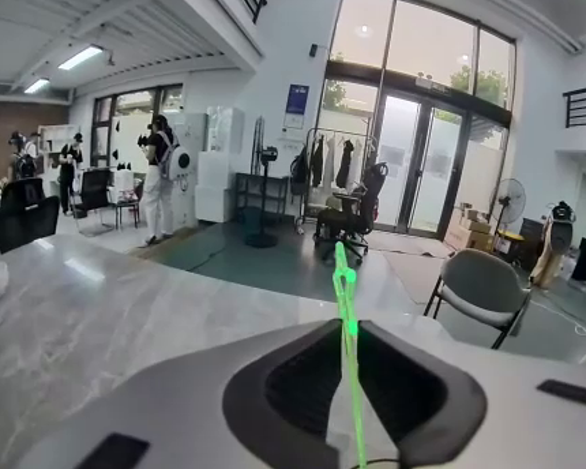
The surface at (x=473, y=300) from the surface at (x=221, y=201), distance (feet)? Round it. -> ~10 feet
closer one? the surface at (x=417, y=269) / the surface at (x=211, y=195) -> The closer one is the surface at (x=417, y=269).
What's the z-distance of the surface at (x=307, y=112) from the camera (feet)? Round it. -> 9 feet.
How far back from the surface at (x=376, y=190) is the surface at (x=176, y=216) along the optical axis (feet)? Round it. -> Looks like 4 feet.
Which one's further back, the surface at (x=221, y=201) or the surface at (x=473, y=300)? -> The surface at (x=221, y=201) is the farther one.
I'd like to know the distance between the surface at (x=417, y=269) and the surface at (x=376, y=190). In feet, please. Round it. -> My estimate is 4 feet.
Let me check the distance from the surface at (x=176, y=216) to the surface at (x=307, y=112). In feet, please. Round it. -> Around 8 feet.
